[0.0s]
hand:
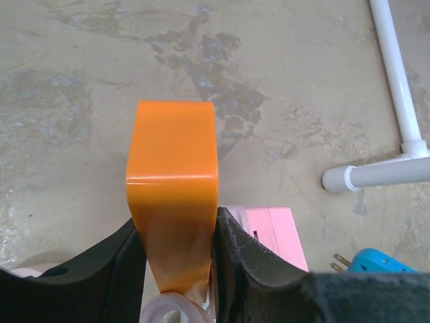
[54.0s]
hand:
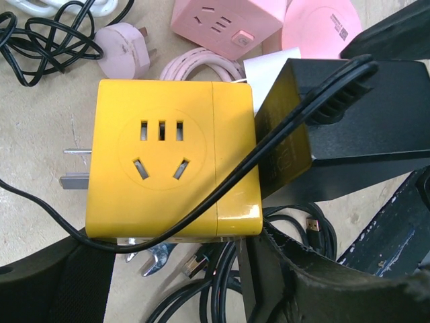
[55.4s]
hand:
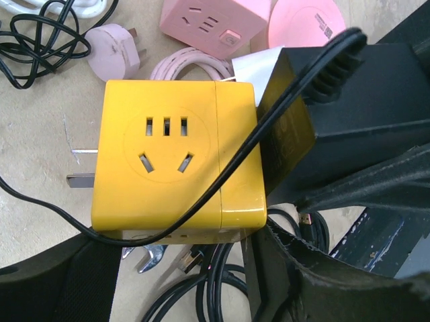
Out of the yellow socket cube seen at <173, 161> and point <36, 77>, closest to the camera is the yellow socket cube seen at <173, 161>.
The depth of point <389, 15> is 14.4 inches.
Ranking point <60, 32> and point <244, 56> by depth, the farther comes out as point <244, 56>.
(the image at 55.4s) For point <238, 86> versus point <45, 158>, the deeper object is point <45, 158>.
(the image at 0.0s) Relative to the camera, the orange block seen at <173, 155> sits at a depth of 3.8 inches.
